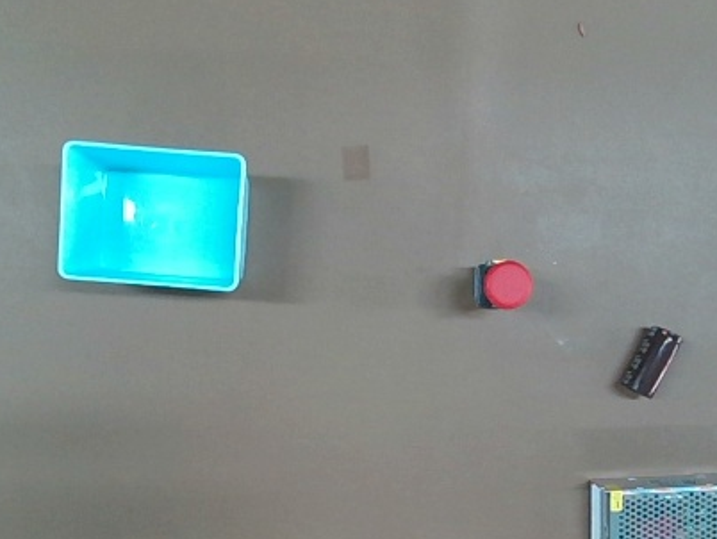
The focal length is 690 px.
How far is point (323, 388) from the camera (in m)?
0.64
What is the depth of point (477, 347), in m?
0.64
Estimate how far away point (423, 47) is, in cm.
60.8
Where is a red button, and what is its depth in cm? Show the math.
Position in the image: (507, 286)
Edges: (484, 284), (532, 284)
Span in pixels = 532 - 484 = 48 px
True span ~ 3.8 cm
Distance from the camera = focal length * true span / span in pixels = 690 * 3.8 / 48 = 54.6 cm
